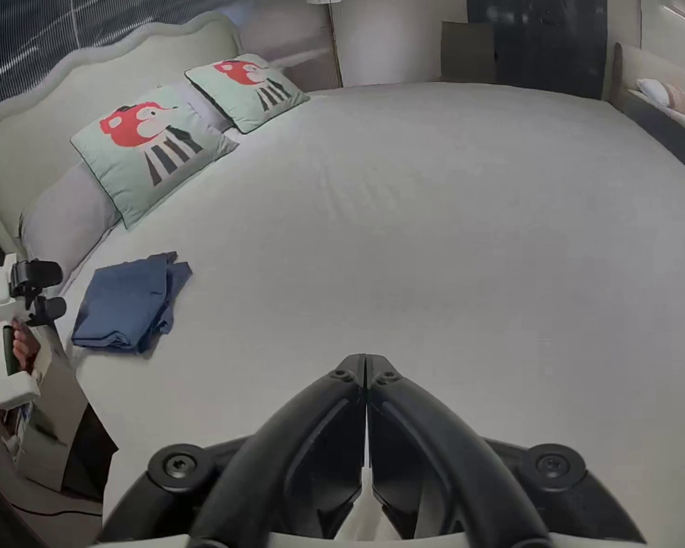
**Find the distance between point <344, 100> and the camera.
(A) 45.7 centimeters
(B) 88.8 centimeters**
(B) 88.8 centimeters

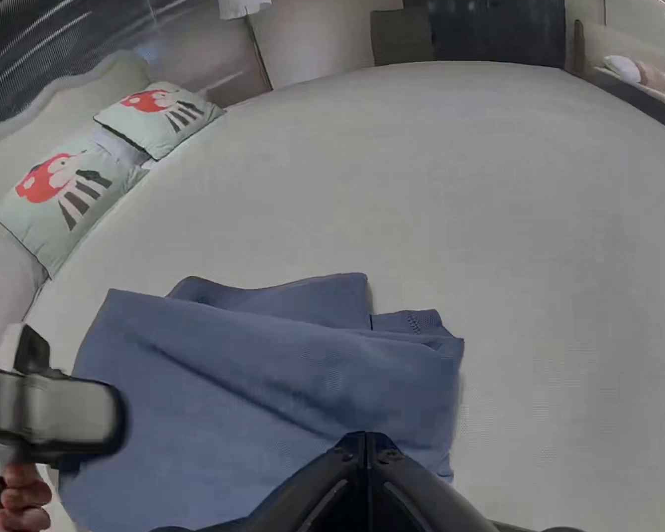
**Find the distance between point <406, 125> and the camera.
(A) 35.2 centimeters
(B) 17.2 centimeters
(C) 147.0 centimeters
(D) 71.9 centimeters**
(A) 35.2 centimeters

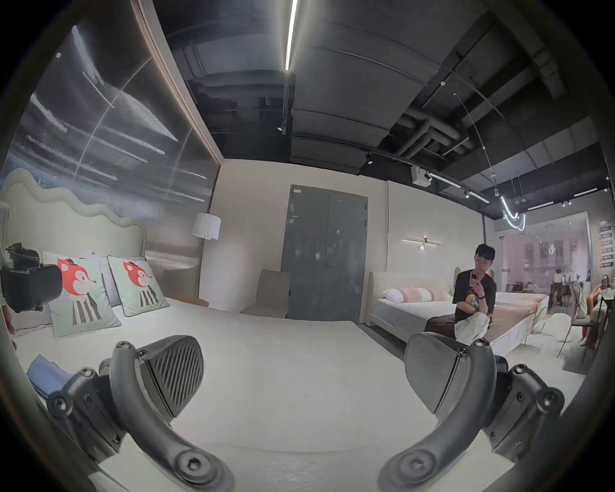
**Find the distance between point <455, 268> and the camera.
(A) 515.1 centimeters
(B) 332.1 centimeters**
(B) 332.1 centimeters

